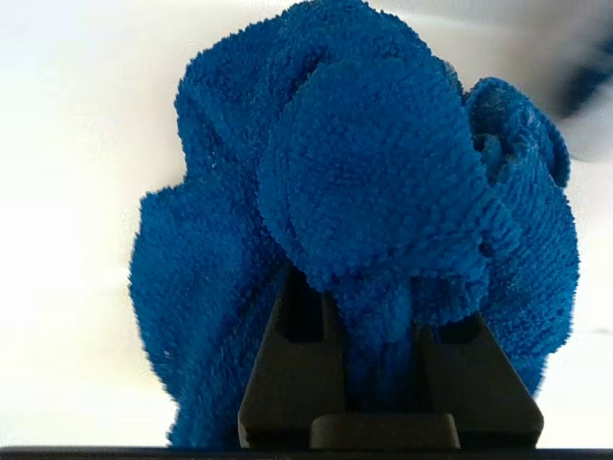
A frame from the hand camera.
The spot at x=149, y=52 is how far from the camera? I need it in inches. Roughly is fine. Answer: 6 in.
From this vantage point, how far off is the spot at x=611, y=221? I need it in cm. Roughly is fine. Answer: 15 cm.
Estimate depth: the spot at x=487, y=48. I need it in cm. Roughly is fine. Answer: 17 cm.
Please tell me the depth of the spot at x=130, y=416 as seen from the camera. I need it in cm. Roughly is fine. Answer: 20 cm.
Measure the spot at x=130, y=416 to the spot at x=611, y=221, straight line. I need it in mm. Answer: 228 mm.
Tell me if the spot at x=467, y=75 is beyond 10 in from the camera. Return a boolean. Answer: False
